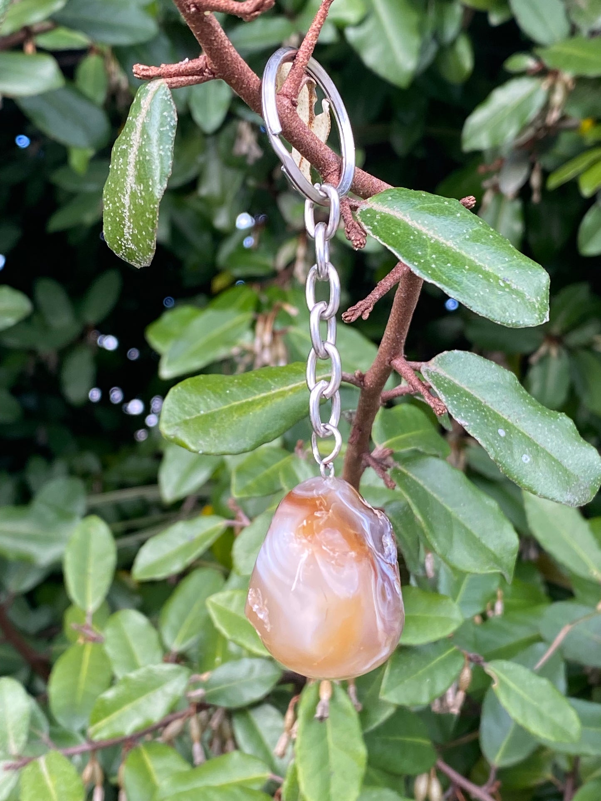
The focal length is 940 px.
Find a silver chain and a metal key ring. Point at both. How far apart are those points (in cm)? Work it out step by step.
Silver chain: pixel (314, 330), depth ~ 16.9 cm
Metal key ring: pixel (277, 127), depth ~ 15.7 cm
Difference across the image ~ 3.4 cm
Depth difference = 16.9 - 15.7 = 1.2 cm
Total distance = sqrt(difference across the image**2 + depth difference**2) = sqrt(3.4**2 + 1.2**2) = 3.6 cm
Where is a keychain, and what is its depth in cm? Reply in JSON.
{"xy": [323, 513], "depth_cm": 17.4}
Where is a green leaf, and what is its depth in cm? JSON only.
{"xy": [458, 255], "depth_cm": 15.9}
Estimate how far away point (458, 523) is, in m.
0.20
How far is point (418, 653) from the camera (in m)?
0.22
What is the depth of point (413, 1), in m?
0.35
